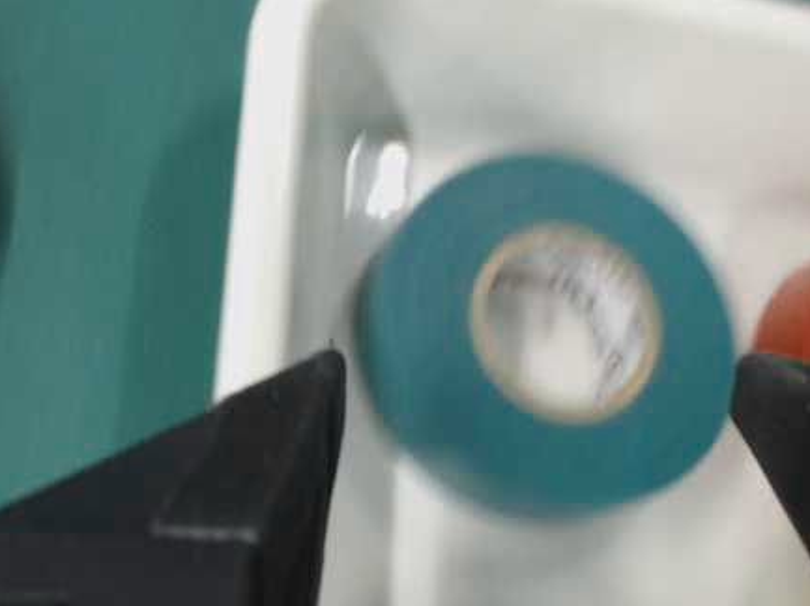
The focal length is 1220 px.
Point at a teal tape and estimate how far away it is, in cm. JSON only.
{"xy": [507, 455], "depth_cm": 22.4}
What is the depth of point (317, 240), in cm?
23.4
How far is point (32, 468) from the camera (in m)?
0.221
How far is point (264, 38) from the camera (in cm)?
20.6
